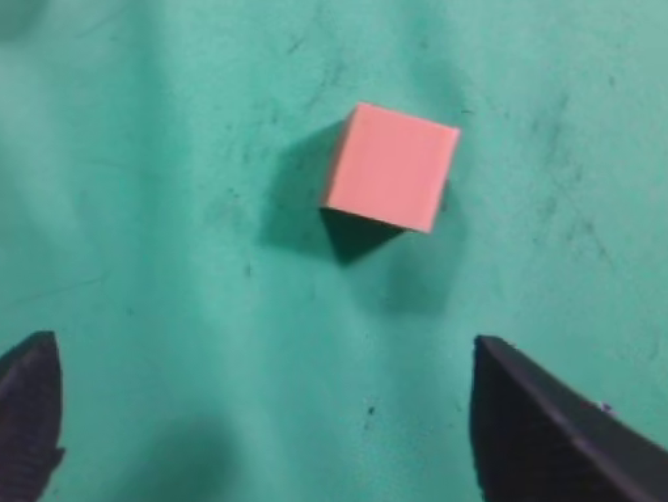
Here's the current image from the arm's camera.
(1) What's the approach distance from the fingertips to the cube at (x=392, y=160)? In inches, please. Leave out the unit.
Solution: 2.6
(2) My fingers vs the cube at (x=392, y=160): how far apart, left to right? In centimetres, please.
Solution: 3.8 to the right
